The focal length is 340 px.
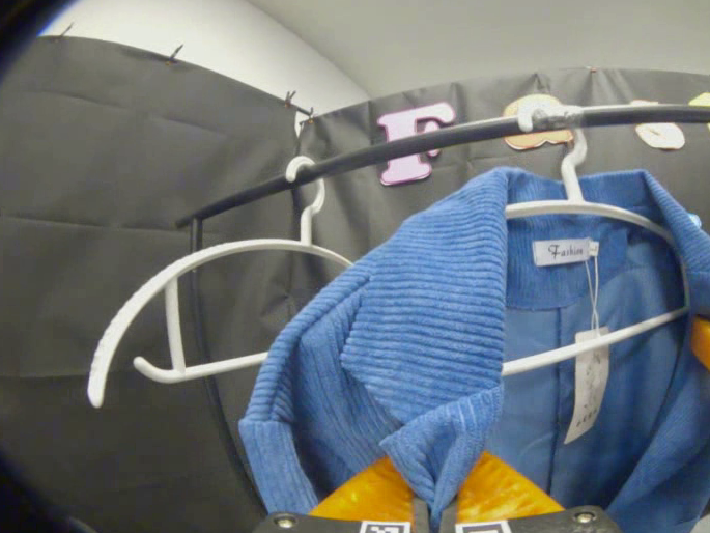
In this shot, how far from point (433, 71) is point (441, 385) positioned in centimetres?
289.7

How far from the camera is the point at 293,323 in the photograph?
0.138 meters

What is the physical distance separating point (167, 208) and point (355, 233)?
0.599m

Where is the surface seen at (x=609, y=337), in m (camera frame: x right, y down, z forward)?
(0.161, 0.054, 0.162)

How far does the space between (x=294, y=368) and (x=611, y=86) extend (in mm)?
1306

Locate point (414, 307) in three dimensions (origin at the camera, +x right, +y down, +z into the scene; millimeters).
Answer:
(22, 18, 123)

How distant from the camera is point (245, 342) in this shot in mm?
948

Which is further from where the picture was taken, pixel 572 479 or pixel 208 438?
pixel 208 438

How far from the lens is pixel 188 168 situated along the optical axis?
2.969ft

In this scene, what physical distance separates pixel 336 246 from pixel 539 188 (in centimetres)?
91.4

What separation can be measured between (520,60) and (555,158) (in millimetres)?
1948

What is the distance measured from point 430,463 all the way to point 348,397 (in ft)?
0.154

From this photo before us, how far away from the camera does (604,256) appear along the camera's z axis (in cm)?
17.6

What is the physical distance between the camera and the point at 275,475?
0.115 meters

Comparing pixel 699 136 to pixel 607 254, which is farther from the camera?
pixel 699 136

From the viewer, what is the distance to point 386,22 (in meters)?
1.705

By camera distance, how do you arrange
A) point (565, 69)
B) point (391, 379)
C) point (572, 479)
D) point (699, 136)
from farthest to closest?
point (565, 69) > point (699, 136) > point (572, 479) > point (391, 379)

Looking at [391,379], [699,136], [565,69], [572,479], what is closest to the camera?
[391,379]

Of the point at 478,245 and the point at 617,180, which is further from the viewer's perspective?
the point at 617,180

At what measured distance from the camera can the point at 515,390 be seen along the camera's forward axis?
0.575ft

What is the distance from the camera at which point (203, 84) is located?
0.953m

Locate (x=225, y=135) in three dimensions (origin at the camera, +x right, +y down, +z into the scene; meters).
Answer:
(-0.484, -0.511, 1.030)

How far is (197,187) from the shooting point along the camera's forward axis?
3.043ft
